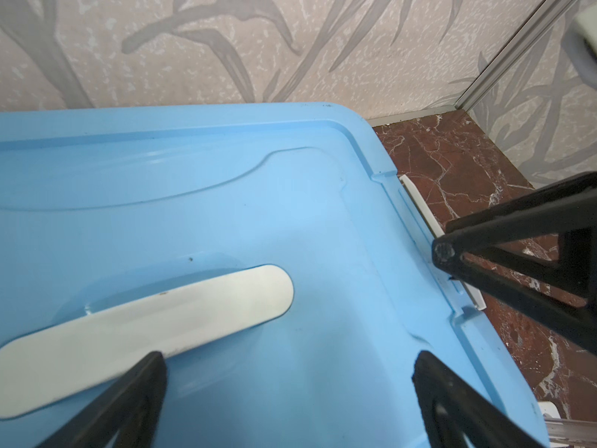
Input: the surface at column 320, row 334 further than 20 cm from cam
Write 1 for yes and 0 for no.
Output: 0
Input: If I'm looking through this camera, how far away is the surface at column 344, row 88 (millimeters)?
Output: 445
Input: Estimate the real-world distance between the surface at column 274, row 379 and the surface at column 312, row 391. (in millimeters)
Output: 19
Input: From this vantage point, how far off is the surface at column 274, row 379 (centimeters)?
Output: 11.3
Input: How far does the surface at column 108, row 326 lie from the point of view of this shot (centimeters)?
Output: 9.3
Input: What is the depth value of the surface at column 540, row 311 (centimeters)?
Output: 11.5
